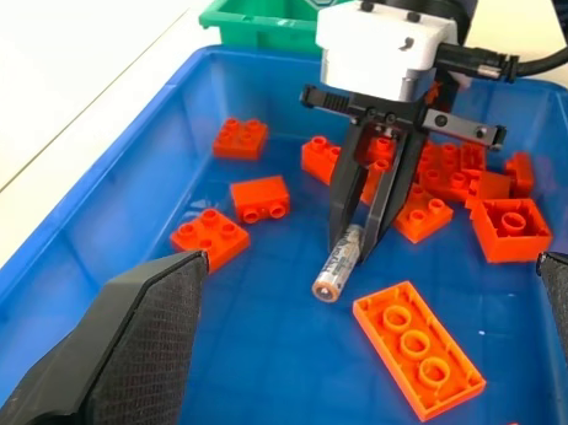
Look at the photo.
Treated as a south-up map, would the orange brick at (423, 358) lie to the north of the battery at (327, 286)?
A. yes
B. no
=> A.
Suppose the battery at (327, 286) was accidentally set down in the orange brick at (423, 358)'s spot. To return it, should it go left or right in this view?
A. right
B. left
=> B.
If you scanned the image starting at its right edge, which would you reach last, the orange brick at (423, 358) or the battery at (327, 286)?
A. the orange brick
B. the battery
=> B.
